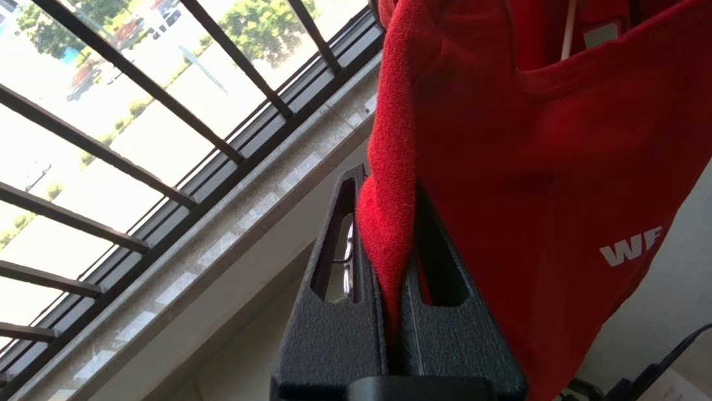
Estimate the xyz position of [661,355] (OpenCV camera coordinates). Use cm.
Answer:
(52.0, 26.5, 73.6)

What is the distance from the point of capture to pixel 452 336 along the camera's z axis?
75 mm

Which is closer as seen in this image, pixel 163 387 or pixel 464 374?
pixel 464 374

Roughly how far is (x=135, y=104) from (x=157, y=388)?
25.45 inches

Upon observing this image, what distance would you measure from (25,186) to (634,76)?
79.4 cm

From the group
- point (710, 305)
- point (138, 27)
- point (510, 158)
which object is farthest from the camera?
point (710, 305)

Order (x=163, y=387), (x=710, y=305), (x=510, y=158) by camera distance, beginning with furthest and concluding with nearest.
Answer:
(x=163, y=387), (x=710, y=305), (x=510, y=158)

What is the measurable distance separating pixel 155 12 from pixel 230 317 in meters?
0.638

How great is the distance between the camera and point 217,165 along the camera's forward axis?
82.5 centimetres

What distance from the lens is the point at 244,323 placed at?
0.999 meters

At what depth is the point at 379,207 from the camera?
93 mm

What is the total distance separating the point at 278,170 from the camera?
0.848m

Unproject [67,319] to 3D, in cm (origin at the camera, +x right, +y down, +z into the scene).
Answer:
(-57.2, 23.5, 80.7)

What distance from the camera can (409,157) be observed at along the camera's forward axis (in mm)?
93

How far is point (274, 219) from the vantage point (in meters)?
0.818

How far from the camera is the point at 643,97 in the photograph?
15.7cm

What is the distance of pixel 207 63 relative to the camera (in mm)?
673

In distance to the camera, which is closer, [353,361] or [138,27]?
[353,361]

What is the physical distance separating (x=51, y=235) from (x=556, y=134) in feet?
2.750

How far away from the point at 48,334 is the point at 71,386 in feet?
0.376

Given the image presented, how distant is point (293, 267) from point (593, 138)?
2.861 feet

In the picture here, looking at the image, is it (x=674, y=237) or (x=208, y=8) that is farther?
(x=674, y=237)

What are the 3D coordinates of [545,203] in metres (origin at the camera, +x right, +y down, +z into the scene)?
(0.064, 0.001, 0.146)
